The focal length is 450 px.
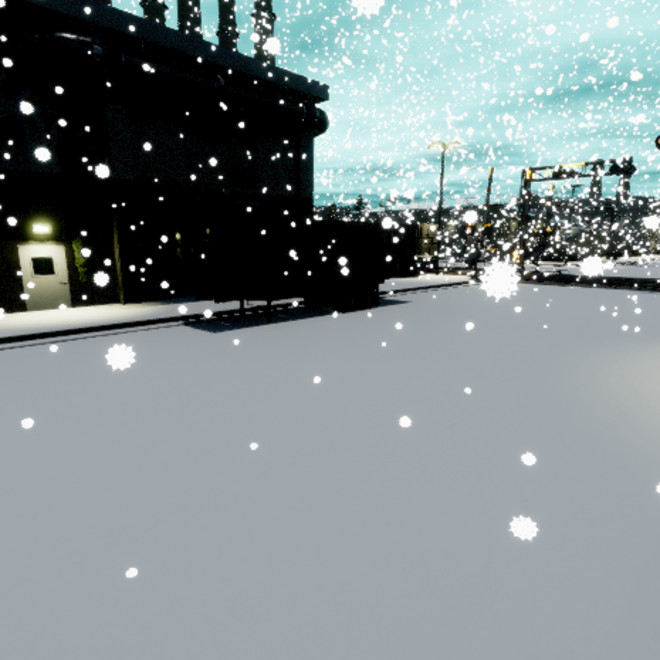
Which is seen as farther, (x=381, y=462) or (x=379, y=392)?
(x=379, y=392)

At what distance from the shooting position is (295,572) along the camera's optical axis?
3775 mm

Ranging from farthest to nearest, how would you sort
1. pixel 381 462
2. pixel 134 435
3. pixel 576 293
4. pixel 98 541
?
pixel 576 293, pixel 134 435, pixel 381 462, pixel 98 541

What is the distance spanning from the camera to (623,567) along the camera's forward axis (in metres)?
3.83

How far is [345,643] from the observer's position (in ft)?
10.1

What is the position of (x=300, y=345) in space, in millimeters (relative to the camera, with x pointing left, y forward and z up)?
(807, 12518, -449)

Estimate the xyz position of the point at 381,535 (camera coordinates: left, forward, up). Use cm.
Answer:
(-49, 426, -197)

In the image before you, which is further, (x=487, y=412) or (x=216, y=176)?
(x=216, y=176)

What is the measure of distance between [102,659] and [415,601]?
88.3 inches

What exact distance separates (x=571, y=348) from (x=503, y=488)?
8.51 meters

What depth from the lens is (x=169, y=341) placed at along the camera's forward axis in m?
13.0

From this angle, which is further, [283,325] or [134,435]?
[283,325]

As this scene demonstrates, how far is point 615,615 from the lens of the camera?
332cm

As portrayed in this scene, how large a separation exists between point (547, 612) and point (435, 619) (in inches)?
34.4

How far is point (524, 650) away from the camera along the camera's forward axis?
3.02m

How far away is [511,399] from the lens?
26.7 feet

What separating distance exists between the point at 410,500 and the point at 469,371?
5.63 m

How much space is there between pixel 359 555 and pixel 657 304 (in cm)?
2323

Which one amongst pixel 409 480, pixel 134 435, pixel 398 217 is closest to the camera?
pixel 409 480

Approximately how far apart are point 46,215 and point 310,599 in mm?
17957

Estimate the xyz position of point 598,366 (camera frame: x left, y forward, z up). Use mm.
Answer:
(-6171, 10331, -861)

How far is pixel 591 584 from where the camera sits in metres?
3.64

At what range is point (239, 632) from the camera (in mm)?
3183
